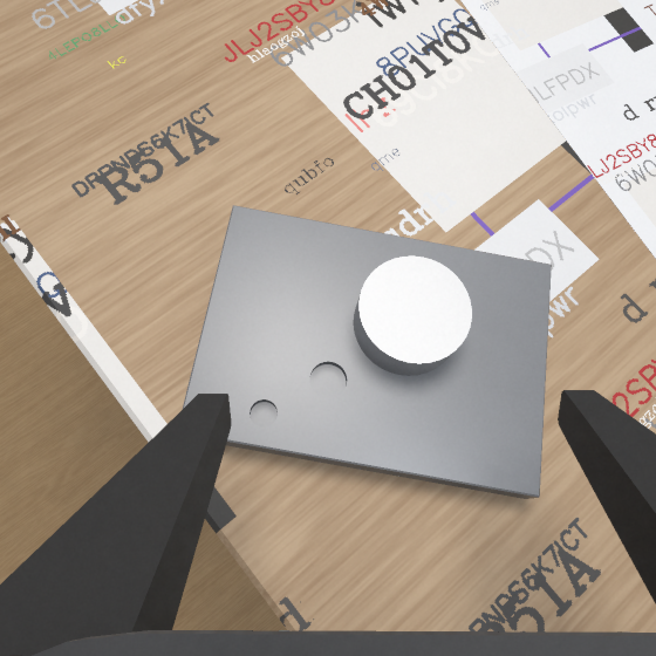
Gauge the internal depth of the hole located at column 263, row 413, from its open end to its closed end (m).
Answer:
0.003
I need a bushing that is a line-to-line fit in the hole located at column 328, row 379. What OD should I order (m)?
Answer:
0.012
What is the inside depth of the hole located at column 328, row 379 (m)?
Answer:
0.003
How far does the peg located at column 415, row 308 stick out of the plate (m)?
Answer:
0.015
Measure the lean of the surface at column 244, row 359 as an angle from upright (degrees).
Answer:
90
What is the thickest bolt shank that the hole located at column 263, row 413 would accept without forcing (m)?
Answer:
0.008
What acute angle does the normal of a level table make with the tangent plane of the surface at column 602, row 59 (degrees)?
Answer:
90
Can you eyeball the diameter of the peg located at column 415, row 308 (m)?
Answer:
0.034
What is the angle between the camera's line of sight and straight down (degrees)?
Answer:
19
